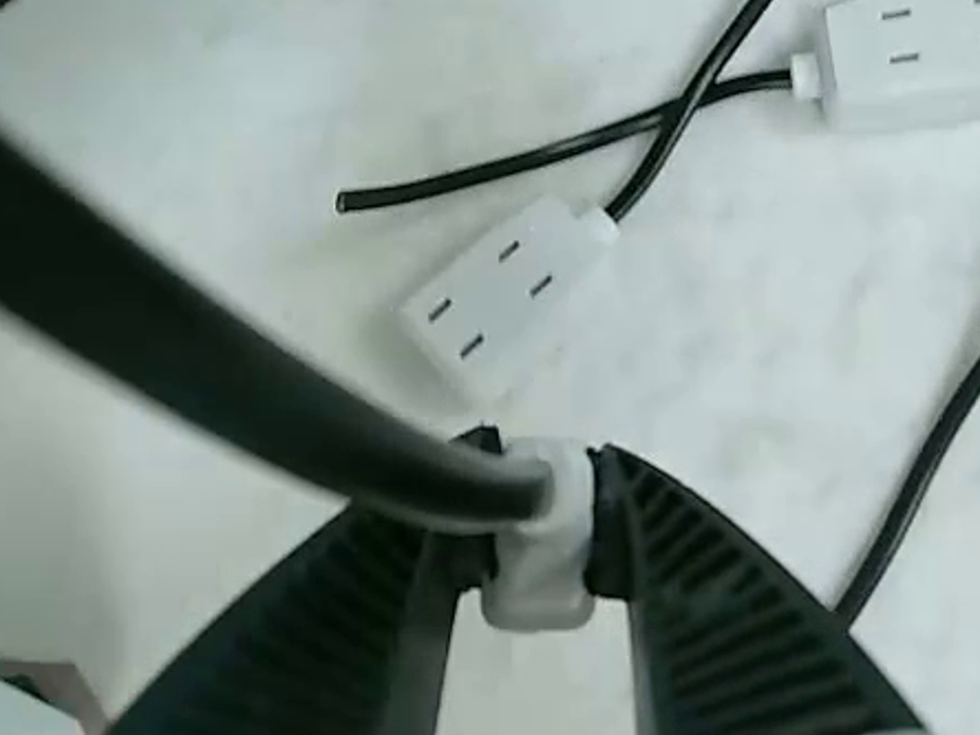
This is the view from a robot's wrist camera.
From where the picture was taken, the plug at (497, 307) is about 25.3 cm away.
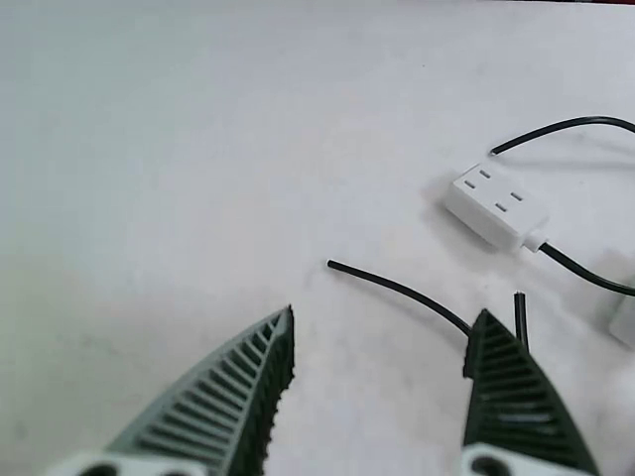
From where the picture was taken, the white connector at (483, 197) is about 23.8 cm away.
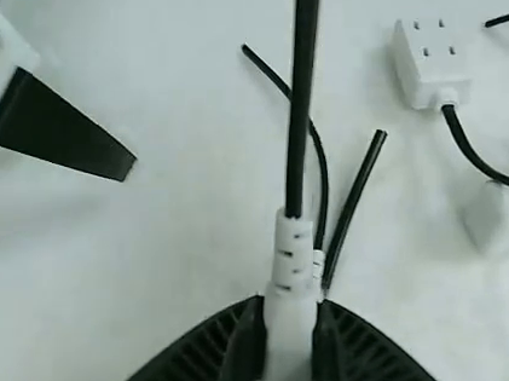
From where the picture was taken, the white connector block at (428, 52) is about 24.6 cm away.
